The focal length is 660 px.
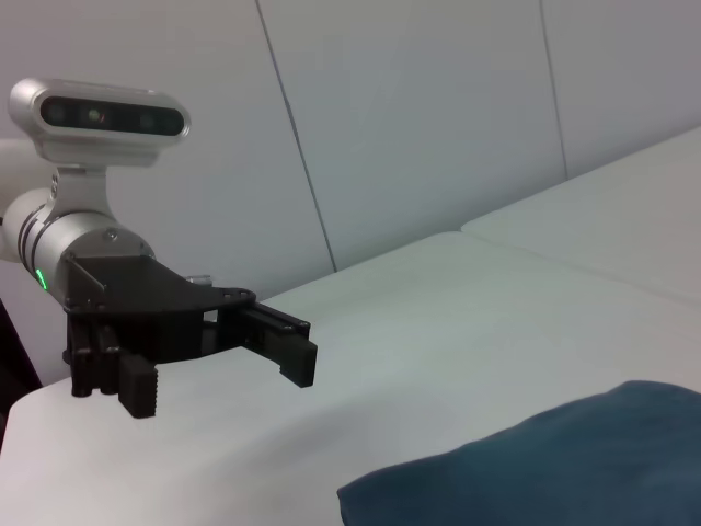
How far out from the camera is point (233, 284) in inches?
35.35

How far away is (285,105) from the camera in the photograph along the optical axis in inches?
33.81

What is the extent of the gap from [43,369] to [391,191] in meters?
0.50

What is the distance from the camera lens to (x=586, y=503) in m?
0.38

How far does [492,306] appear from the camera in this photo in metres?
0.66

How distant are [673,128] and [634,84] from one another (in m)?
0.11

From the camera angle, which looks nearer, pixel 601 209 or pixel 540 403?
pixel 540 403

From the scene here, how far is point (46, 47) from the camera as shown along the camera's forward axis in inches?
29.58

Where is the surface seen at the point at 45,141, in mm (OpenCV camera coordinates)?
(-162, -65, 350)

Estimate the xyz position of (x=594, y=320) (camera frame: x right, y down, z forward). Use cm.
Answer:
(20.6, 4.7, 57.8)

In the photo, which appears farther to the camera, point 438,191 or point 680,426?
point 438,191

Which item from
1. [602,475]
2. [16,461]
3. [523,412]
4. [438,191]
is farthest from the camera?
[438,191]

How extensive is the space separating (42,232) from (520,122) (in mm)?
747

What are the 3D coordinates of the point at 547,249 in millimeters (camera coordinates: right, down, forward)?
(218, -19, 760)

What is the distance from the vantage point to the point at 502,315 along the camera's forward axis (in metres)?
0.64

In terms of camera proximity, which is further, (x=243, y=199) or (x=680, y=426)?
(x=243, y=199)

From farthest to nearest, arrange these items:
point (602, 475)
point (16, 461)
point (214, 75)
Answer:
1. point (214, 75)
2. point (16, 461)
3. point (602, 475)

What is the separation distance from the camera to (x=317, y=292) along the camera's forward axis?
84.3 centimetres

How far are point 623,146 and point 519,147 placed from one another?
18.7 cm

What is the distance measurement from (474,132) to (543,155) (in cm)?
12.5

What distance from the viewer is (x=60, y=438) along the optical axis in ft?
2.13

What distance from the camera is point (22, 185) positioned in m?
0.42

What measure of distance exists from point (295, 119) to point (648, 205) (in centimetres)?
45.0
